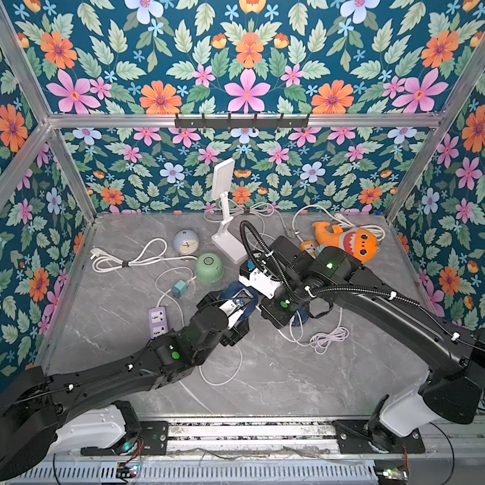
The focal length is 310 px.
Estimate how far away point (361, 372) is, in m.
0.86
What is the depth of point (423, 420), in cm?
54.9
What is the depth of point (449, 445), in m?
0.70
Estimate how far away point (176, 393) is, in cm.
82.3
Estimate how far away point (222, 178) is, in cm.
88.1
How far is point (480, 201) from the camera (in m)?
0.84
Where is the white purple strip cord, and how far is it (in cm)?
(154, 249), 111.5 cm
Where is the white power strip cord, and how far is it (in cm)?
(341, 220), 118.3 cm
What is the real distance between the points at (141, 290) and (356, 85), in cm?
88.7
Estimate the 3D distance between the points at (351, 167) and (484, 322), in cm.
60.2
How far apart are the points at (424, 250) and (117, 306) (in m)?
1.04
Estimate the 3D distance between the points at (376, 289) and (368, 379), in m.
0.50
